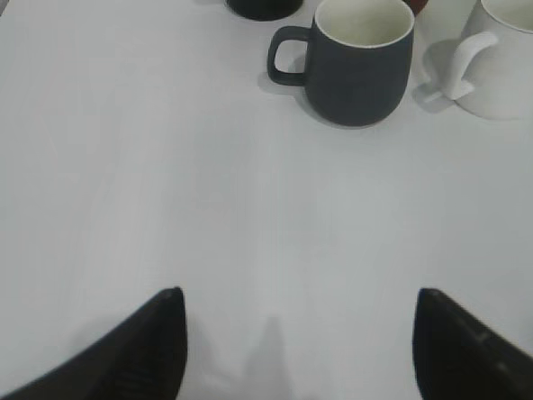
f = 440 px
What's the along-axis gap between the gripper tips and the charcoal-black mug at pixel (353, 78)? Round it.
25 cm
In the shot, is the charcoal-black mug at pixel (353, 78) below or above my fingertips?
Above
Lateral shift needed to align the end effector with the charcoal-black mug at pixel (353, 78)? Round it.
Right 4 cm
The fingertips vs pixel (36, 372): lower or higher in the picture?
Higher
